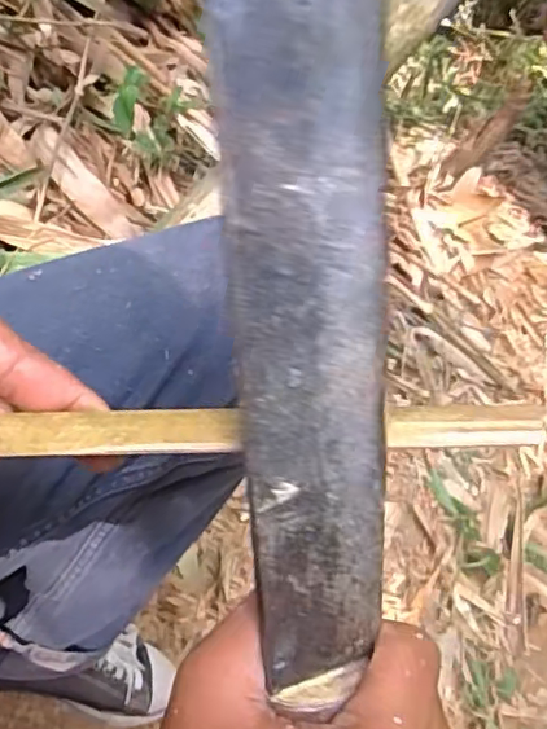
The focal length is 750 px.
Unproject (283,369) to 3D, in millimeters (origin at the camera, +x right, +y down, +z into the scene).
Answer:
(2, 1, 193)

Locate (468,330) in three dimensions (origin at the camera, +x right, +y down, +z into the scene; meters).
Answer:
(0.453, -0.082, 1.848)

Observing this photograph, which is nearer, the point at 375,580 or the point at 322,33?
the point at 322,33

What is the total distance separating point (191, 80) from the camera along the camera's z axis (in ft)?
4.869

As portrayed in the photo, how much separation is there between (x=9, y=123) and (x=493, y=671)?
43.62 inches

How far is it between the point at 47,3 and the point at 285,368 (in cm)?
103.8

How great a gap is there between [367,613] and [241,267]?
0.116 m

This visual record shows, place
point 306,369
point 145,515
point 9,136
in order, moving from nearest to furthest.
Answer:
point 306,369 → point 145,515 → point 9,136

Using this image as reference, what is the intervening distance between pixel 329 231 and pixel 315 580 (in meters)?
0.098

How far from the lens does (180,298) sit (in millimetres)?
392

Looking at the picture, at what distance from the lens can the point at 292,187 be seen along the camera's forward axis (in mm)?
182

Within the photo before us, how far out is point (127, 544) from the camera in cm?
52.2

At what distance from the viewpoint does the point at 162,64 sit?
142.6cm

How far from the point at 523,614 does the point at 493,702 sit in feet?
0.614

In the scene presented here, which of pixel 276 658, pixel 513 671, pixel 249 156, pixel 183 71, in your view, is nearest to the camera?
pixel 249 156

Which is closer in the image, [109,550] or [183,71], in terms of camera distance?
[109,550]

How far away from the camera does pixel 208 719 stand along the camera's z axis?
8.24 inches

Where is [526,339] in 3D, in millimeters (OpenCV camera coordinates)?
(771, -78, 2432)

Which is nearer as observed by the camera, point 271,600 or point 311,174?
point 311,174

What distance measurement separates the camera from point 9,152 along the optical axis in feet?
3.035

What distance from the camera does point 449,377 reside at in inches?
69.58

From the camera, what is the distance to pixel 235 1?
0.538 ft

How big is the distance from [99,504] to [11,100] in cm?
70.5
